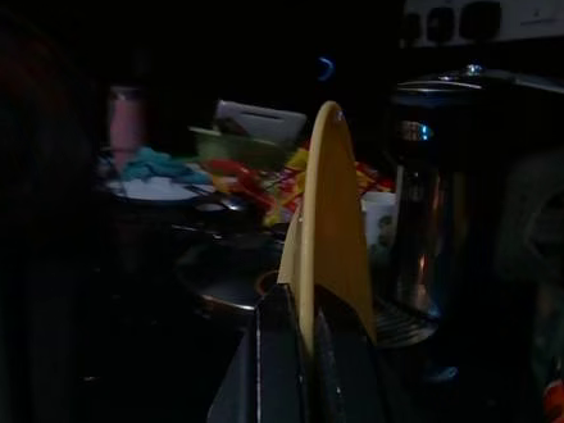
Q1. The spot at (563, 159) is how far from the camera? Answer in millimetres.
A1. I'd say 498 millimetres.

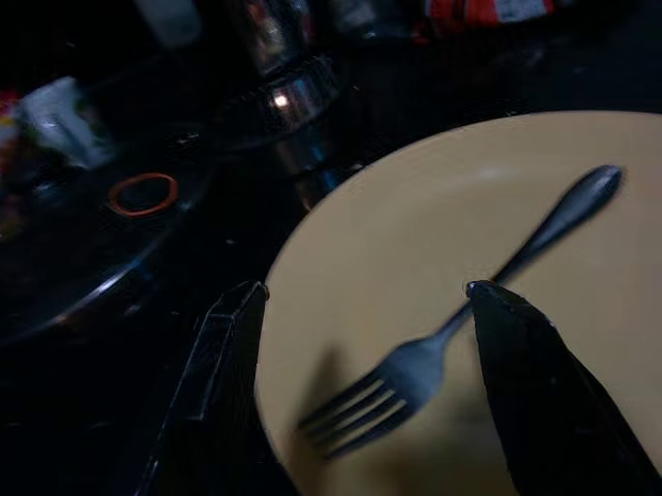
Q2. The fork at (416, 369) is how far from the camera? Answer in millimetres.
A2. I'd say 159 millimetres.

